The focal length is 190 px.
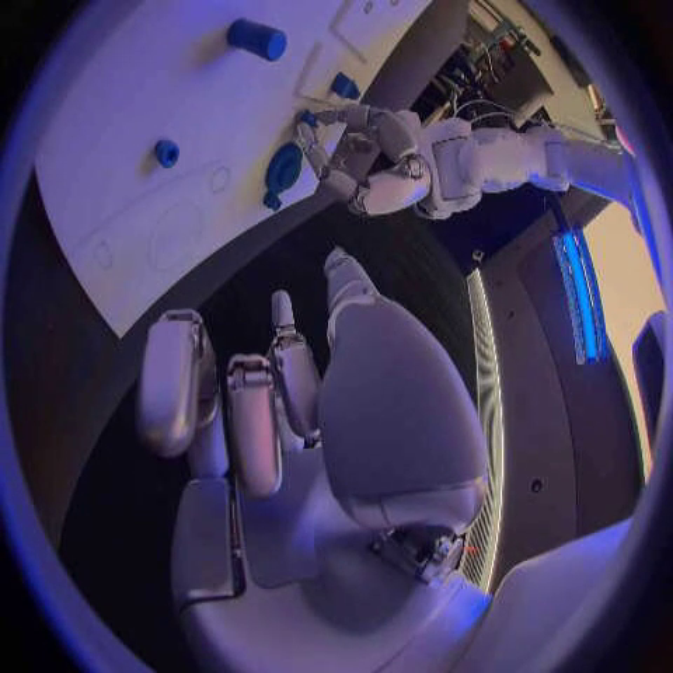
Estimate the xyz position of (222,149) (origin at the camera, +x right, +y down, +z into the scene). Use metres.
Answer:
(-0.097, -0.132, 0.119)

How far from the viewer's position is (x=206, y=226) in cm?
16.8

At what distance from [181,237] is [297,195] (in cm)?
22.8

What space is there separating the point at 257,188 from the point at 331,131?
15.3 cm

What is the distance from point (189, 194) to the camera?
0.121m

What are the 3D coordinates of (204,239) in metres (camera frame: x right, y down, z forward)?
(-0.146, -0.089, 0.176)

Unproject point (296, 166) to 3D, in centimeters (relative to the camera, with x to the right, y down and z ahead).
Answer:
(-4.6, -17.8, 20.8)

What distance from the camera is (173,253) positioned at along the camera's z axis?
0.143 m

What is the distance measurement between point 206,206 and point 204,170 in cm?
3.7

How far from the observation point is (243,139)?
13.0 centimetres

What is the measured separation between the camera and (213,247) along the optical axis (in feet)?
0.663

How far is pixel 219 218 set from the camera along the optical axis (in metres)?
0.179

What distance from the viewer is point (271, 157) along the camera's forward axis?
7.16 inches

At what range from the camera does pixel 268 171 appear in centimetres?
19.2

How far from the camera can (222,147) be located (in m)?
0.117
